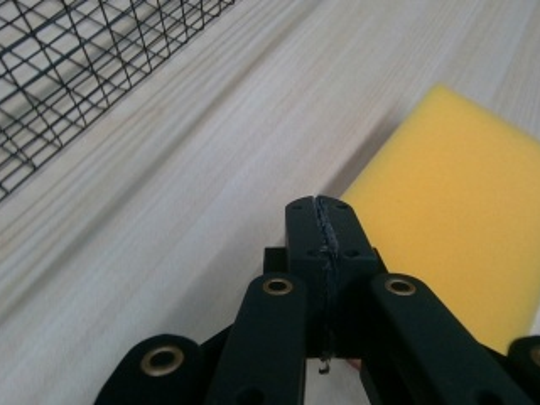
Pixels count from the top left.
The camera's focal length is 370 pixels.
**Question:** Which one is deeper in the image, pixel [318, 385] or pixel [73, 223]? Tell me briefly.
**Answer:** From the camera's viewpoint, the farther of pixel [73, 223] and pixel [318, 385] is pixel [73, 223].

**Question:** So how far is pixel [316, 130] from pixel [48, 279]? Tell me briefly.
**Answer:** Between pixel [316, 130] and pixel [48, 279], the distance is 12.5cm.

**Question:** How far does the camera sit from the sponge located at [473, 210]? Tell me briefly.
**Answer:** The estimated depth of the sponge located at [473, 210] from the camera is 13.3cm.

